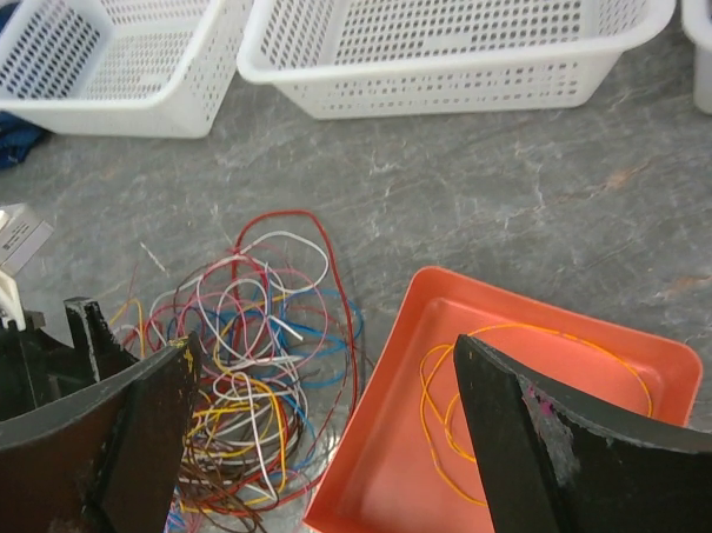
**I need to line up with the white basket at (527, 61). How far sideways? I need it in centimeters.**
Something like 14.6 centimeters to the right.

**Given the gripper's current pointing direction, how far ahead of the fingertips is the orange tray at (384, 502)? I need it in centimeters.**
Approximately 1.6 centimeters.

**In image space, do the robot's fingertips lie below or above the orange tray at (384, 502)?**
In the frame, the robot's fingertips are above the orange tray at (384, 502).

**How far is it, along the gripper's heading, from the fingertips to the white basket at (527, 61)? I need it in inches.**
Estimated 10.1 inches.

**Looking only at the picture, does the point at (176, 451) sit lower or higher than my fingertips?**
The point at (176, 451) is lower in the picture.

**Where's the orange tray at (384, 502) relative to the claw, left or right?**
Right.

